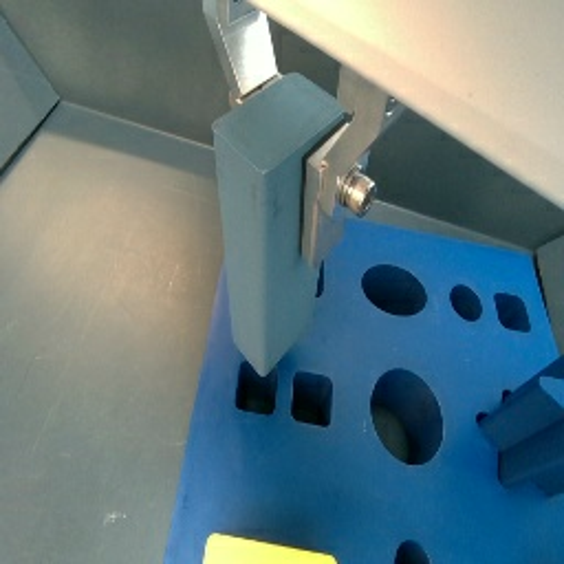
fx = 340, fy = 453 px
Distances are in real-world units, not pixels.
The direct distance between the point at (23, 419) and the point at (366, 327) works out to 23.5 centimetres.
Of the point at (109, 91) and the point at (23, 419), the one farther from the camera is the point at (109, 91).
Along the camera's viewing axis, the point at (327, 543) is 17.0 centimetres out.
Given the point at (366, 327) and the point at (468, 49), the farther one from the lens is the point at (366, 327).
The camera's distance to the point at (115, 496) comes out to 21.5 centimetres.
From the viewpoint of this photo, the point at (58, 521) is 20.7 centimetres away.
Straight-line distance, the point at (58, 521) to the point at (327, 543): 16.3 centimetres.
